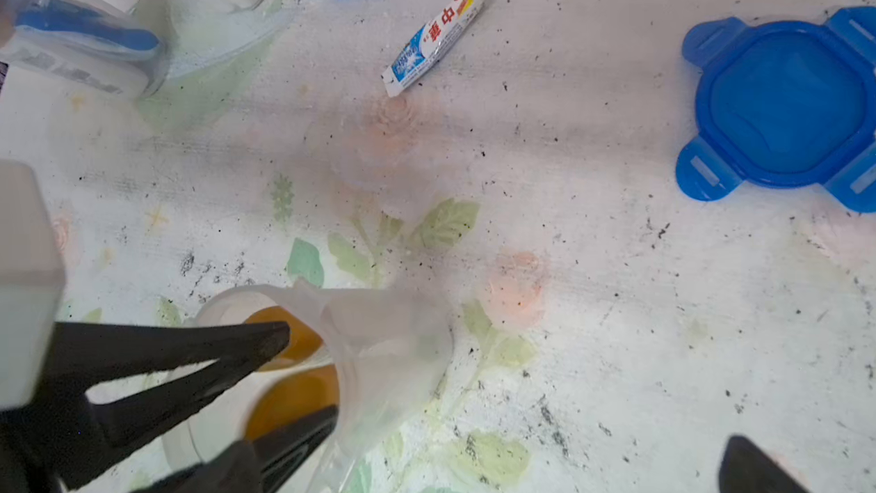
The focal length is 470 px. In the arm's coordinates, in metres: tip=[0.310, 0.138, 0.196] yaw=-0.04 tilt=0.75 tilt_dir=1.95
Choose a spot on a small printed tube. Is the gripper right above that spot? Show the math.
Small printed tube: at (439, 35)
Where the gripper would land: (604, 356)
Gap right in the image: about -0.104 m
Gap up in the image: about 0.198 m
Image right, in the arm's axes = (cos(yaw), sin(yaw)) = (cos(-0.04), sin(-0.04)) = (0.999, -0.040)
Image up, in the arm's axes = (-sin(yaw), cos(yaw)) = (0.040, 0.999)
Move = gap right * image right + gap up * image up = -0.104 * (0.999, -0.040) + 0.198 * (0.040, 0.999) = (-0.096, 0.202) m
Target = tip + move = (0.310, 0.138) + (-0.096, 0.202) = (0.214, 0.340) m
Length of the move = sqrt((-0.096)^2 + 0.202^2) = 0.224 m
Lined up (within 0.02 m)? 0.224 >= 0.02, so no
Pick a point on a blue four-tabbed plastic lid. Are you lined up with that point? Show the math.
Blue four-tabbed plastic lid: at (787, 90)
Where the gripper would land: (604, 356)
Gap right in the image: about 0.103 m
Gap up in the image: about 0.134 m
Image right, in the arm's axes = (cos(yaw), sin(yaw)) = (cos(-0.04), sin(-0.04)) = (0.999, -0.040)
Image up, in the arm's axes = (-sin(yaw), cos(yaw)) = (0.040, 0.999)
Move = gap right * image right + gap up * image up = 0.103 * (0.999, -0.040) + 0.134 * (0.040, 0.999) = (0.108, 0.130) m
Target = tip + move = (0.310, 0.138) + (0.108, 0.130) = (0.418, 0.268) m
Length of the move = sqrt(0.108^2 + 0.130^2) = 0.169 m
Lined up (within 0.02 m)? 0.169 >= 0.02, so no
